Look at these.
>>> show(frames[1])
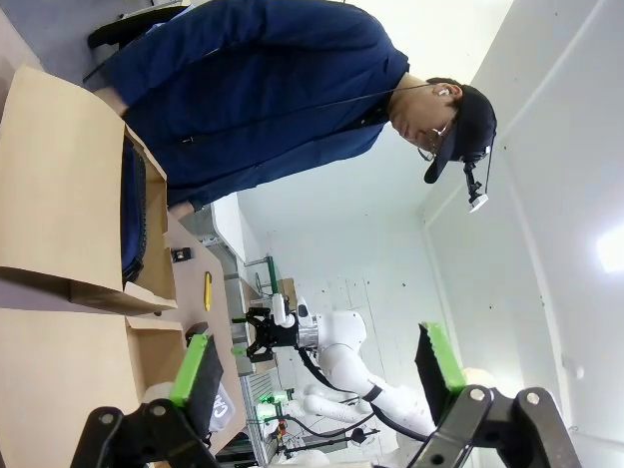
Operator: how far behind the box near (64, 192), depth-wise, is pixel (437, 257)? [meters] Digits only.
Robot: 3.27
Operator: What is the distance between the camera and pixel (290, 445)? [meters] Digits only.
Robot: 2.42
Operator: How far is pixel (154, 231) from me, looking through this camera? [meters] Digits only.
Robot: 0.59
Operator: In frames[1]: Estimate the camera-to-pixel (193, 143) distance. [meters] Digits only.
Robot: 0.74
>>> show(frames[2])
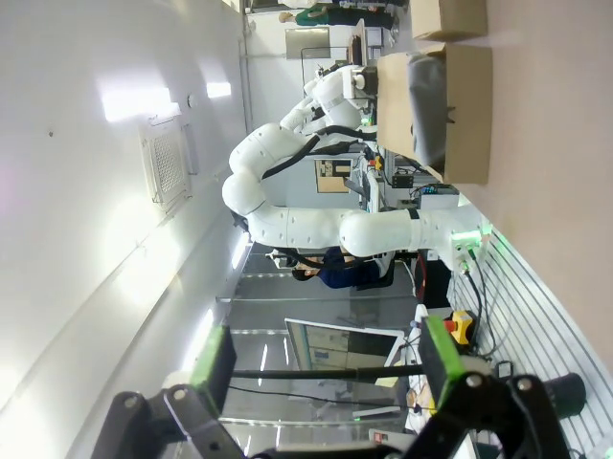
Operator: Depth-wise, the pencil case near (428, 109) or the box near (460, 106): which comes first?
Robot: box
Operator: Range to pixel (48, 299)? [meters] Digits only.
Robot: 1.44
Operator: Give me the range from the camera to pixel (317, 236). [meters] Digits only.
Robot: 0.87
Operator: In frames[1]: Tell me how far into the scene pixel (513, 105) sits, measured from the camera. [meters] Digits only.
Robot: 2.20
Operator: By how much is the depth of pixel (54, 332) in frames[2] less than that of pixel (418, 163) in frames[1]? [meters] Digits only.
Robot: 1.76
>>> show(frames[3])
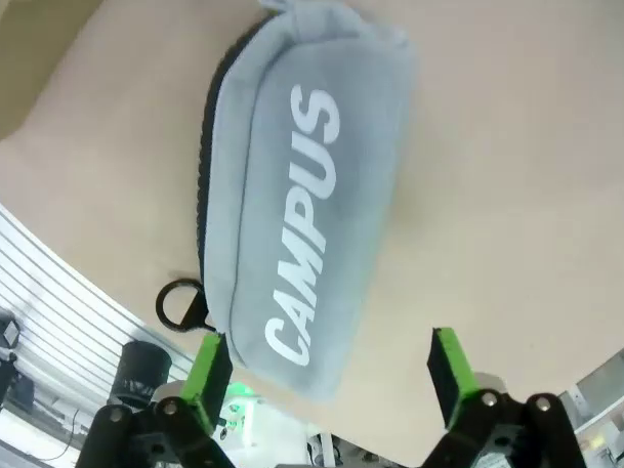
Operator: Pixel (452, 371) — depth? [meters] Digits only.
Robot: 0.11
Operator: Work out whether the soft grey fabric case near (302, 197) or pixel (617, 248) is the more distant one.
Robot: pixel (617, 248)
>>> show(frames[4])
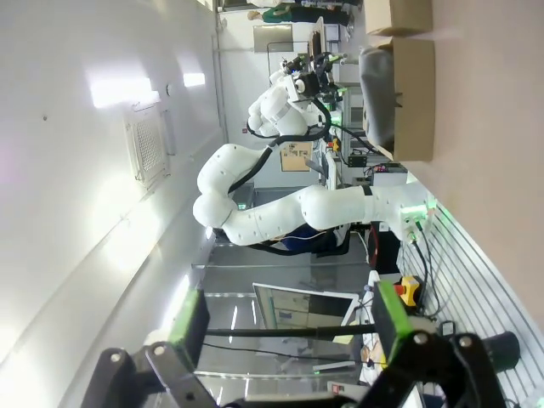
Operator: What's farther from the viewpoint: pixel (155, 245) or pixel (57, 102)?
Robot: pixel (155, 245)
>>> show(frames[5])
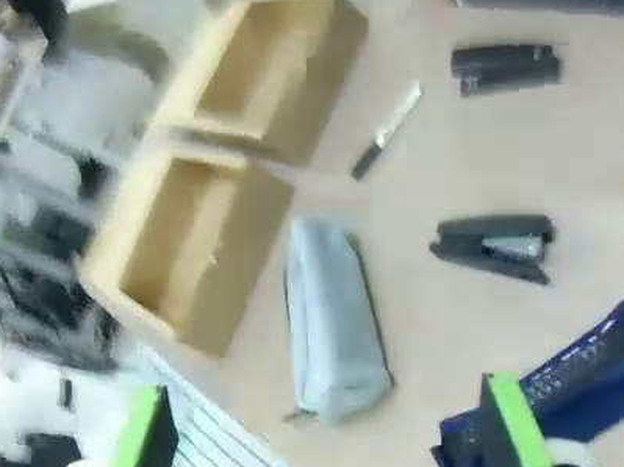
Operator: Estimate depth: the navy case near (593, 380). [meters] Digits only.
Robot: 0.40
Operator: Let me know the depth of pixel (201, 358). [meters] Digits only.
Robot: 0.75
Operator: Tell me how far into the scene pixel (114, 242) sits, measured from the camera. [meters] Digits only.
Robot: 0.86
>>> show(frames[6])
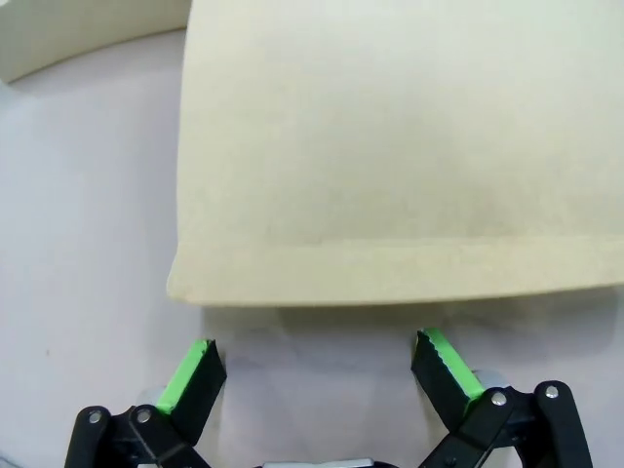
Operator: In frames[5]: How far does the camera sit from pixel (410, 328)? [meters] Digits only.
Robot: 0.57
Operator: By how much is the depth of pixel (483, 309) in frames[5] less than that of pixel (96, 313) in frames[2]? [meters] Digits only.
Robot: 1.32
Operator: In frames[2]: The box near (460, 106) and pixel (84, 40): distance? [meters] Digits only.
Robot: 2.25
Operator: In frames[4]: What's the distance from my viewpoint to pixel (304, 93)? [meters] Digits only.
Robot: 0.82
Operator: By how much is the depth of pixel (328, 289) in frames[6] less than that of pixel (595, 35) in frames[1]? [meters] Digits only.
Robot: 1.21
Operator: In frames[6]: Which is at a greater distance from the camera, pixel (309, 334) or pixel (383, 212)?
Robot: pixel (309, 334)
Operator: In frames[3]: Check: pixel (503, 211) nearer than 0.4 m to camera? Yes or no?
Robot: yes
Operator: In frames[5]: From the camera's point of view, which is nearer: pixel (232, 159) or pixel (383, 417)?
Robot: pixel (383, 417)
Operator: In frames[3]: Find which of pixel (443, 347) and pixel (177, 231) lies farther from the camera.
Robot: pixel (177, 231)
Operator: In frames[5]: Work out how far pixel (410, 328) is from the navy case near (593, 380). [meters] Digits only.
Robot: 0.21
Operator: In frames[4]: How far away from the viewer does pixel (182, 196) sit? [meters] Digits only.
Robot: 3.74
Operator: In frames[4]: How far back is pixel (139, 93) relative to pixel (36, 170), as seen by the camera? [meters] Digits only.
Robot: 1.26
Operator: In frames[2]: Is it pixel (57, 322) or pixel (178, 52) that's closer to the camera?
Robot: pixel (57, 322)
